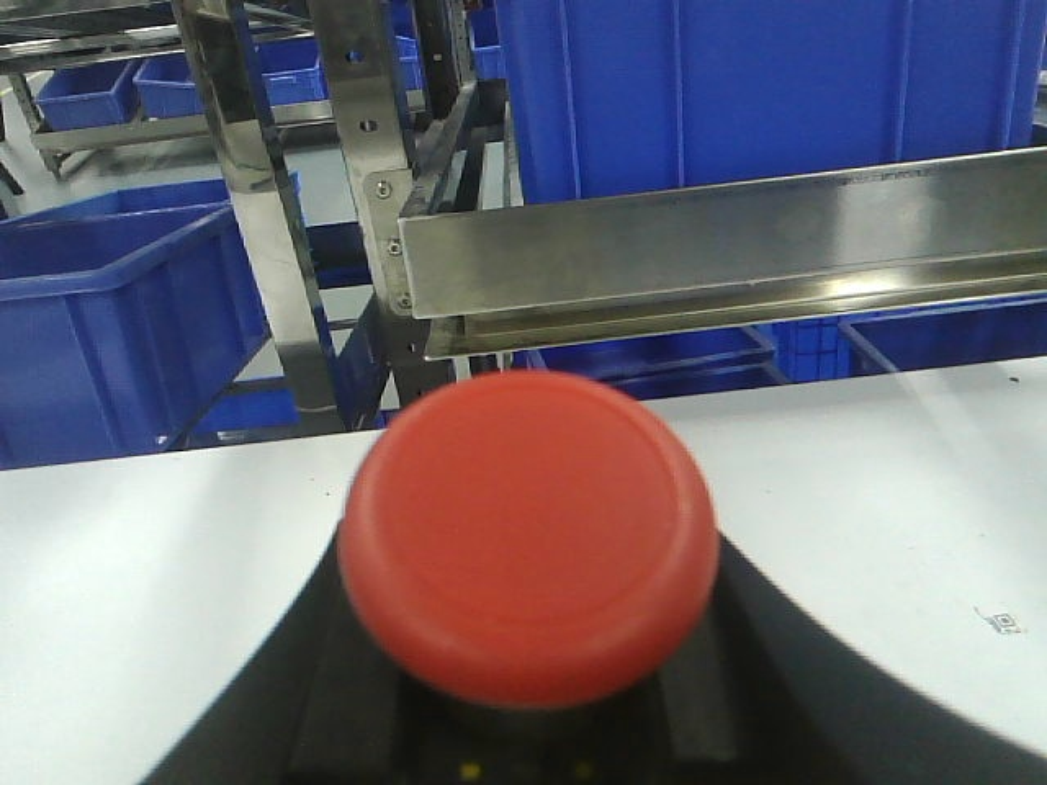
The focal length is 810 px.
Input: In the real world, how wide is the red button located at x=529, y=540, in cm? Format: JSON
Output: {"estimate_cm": 3.8}
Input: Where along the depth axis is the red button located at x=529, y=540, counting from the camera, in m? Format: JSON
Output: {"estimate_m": 0.082}
